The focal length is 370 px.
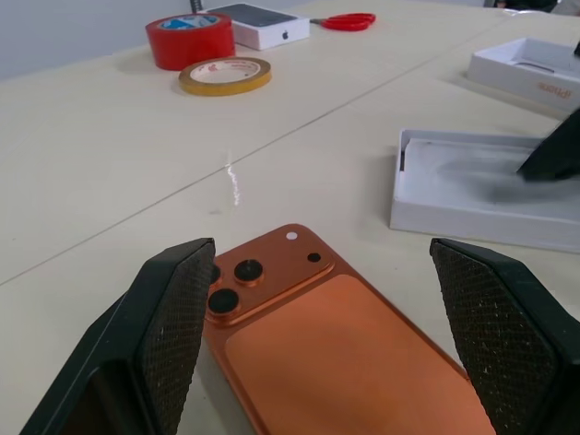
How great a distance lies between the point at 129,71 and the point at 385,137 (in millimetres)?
361

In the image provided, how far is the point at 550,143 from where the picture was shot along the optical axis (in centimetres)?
21.0

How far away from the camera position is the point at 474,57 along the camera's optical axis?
0.37 metres

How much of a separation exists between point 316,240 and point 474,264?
11.3 cm

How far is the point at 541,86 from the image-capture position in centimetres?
32.8

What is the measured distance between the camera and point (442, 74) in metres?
0.40

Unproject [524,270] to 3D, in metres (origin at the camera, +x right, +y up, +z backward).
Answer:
(0.048, -0.011, -0.074)

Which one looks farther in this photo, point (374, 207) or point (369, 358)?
point (374, 207)

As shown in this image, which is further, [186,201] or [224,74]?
[224,74]

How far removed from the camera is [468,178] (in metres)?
0.24

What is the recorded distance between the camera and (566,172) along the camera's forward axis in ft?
0.72

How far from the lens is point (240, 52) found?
513 mm

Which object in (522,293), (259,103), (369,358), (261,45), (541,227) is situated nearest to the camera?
(522,293)

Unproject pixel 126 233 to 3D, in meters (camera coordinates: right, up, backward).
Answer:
(-0.099, -0.010, -0.221)

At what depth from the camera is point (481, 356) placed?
77 millimetres

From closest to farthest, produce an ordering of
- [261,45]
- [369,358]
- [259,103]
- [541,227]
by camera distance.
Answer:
1. [369,358]
2. [541,227]
3. [259,103]
4. [261,45]

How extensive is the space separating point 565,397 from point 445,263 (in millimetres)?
42

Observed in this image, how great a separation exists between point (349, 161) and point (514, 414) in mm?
218

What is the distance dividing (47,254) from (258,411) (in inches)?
6.35

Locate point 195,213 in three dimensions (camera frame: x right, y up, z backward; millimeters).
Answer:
(-61, 3, -233)

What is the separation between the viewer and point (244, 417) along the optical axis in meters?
0.13

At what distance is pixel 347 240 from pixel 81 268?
14.8 cm

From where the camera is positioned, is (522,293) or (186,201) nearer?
(522,293)
